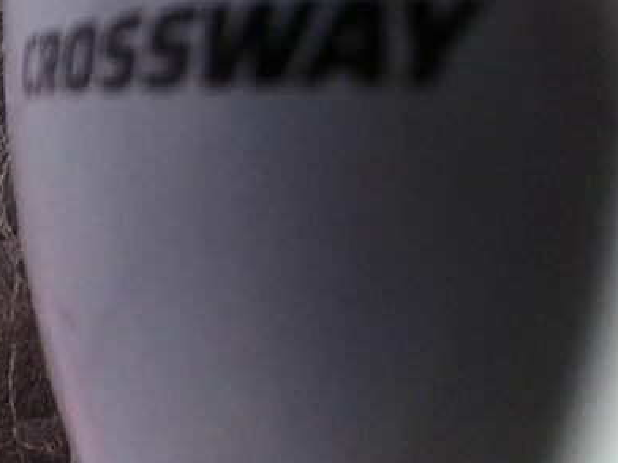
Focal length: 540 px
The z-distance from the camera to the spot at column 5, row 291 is 19.9cm.
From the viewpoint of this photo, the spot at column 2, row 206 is 19.7cm away.
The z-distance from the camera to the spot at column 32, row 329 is 19.7cm.
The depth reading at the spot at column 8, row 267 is 19.8cm.
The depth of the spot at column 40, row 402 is 19.9cm.
